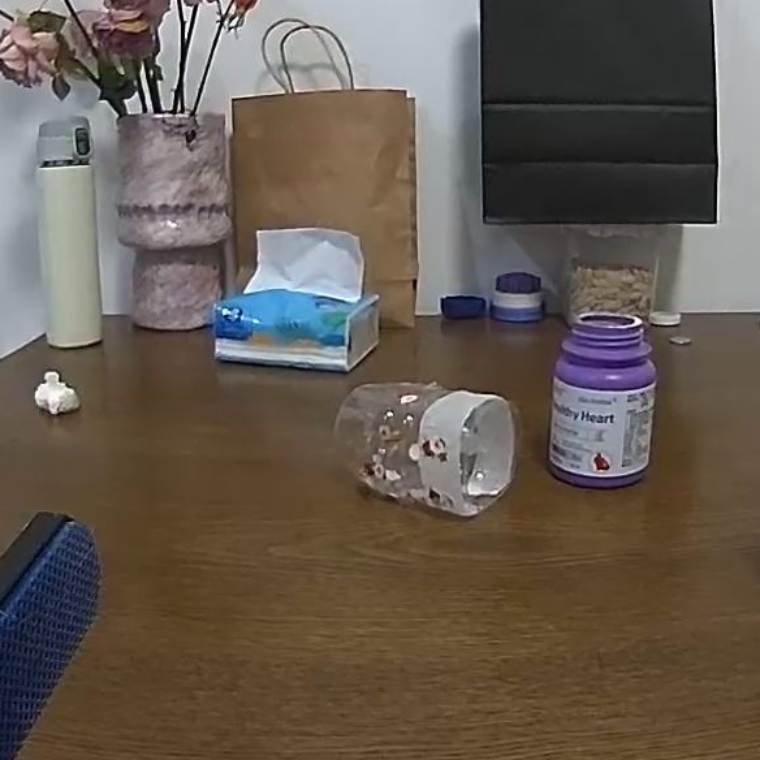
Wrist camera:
Bucketing x into two bins where bin 0 is the left half, which does the purple bottle at (604, 406) fall in, column 1 or column 0? column 1
Would a rightward swipe starting at the cup, as seen by the camera, head toward the purple bottle at (604, 406)? yes
